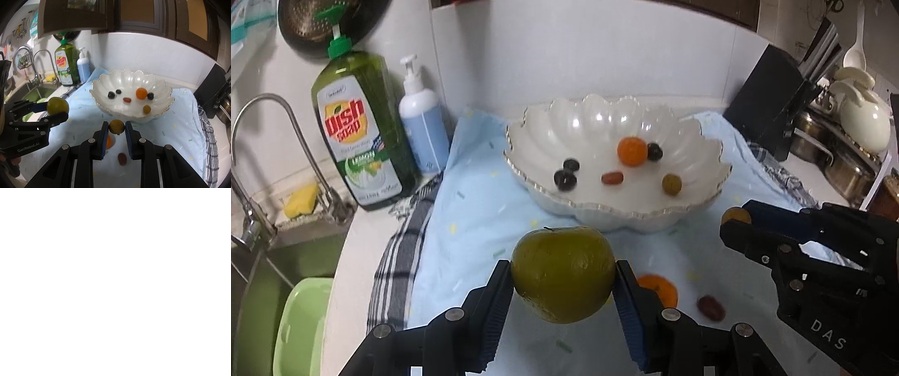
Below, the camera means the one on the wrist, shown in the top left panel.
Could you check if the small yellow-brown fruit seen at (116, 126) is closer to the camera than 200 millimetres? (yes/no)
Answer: Yes.
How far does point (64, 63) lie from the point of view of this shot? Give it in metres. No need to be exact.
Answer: 0.34 metres.
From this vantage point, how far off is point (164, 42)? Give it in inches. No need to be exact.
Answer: 11 inches.
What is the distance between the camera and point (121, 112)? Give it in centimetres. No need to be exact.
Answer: 28 centimetres.
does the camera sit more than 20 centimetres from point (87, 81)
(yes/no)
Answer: Yes.
